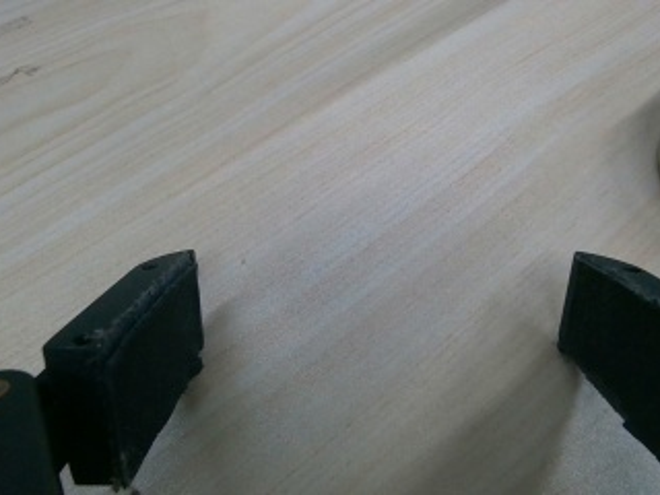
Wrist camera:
Prompt: In this picture, how far from the camera is the spot at (184, 114)? A rough figure will do.
Response: ~14 centimeters

Prompt: In this picture, how far from the camera is the spot at (108, 434)? A rough figure will do.
Response: ~6 centimeters

Prompt: In this picture, how far from the camera is the spot at (588, 95)? A rough figure will do.
Response: ~14 centimeters

Prompt: In this picture, how far from the camera is the spot at (333, 77)? A rough figure will do.
Response: ~14 centimeters

Prompt: In this picture, how far from the camera is the spot at (312, 302)? A rough figure will do.
Response: ~11 centimeters

Prompt: In this picture, how far from the camera is the spot at (595, 289)? A rough figure will do.
Response: ~8 centimeters

Prompt: Compute the depth of the spot at (353, 421) in camera coordinates. A rough figure will do.
Response: ~10 centimeters

